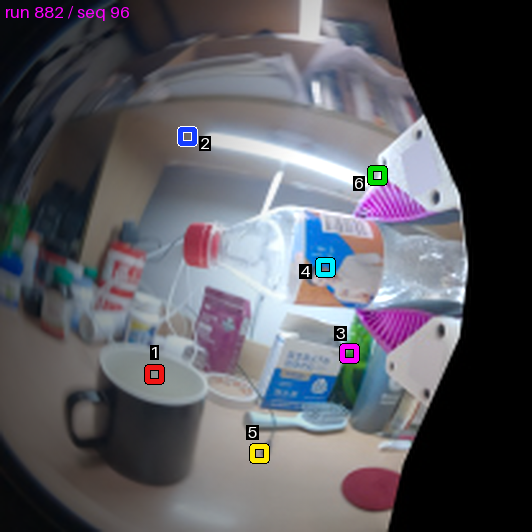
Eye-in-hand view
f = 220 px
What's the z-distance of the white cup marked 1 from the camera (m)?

0.147

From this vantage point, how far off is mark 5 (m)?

0.186

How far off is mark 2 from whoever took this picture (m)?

0.415

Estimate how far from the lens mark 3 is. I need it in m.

0.382

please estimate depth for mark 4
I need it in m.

0.090

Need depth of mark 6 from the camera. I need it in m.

0.372

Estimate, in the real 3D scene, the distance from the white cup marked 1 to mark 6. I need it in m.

0.463

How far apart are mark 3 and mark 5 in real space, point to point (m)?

0.261

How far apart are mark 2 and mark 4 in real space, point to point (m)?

0.477

